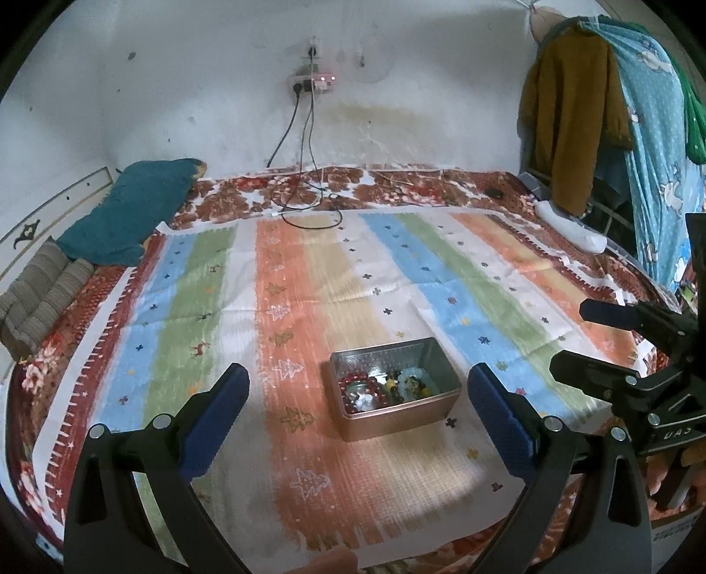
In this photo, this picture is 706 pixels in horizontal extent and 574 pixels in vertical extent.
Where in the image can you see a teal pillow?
(128,208)

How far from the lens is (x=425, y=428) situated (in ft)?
0.995

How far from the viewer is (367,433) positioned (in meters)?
0.282

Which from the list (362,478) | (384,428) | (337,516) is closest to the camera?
(337,516)

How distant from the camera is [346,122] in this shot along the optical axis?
3.190ft

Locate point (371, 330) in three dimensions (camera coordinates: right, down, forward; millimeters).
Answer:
(23, 65, 448)

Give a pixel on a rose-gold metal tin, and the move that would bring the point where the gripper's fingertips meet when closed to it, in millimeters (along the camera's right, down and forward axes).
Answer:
(399, 421), offset (48, 112, 151)

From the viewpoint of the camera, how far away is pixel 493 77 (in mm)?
901

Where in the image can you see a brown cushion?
(35, 299)

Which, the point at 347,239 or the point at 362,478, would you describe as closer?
the point at 362,478

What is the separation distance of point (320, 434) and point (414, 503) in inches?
5.35

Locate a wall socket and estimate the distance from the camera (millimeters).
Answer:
(313,82), 801 millimeters

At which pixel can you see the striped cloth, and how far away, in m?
(309, 274), 0.562 m

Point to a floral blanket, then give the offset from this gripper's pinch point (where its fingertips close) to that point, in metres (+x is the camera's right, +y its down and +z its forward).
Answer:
(397,186), offset (0.162, -0.460, 0.901)

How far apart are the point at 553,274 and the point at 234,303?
2.720ft

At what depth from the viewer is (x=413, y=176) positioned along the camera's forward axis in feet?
3.518

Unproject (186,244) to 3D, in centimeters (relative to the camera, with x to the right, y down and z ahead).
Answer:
(-47.6, -13.0, 64.1)

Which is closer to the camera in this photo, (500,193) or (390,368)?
(390,368)

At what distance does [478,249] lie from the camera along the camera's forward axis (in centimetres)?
72.1

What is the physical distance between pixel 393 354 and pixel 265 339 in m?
0.200

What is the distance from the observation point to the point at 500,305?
518 millimetres

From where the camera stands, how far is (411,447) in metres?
0.280

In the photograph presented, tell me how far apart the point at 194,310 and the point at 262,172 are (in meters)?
0.779
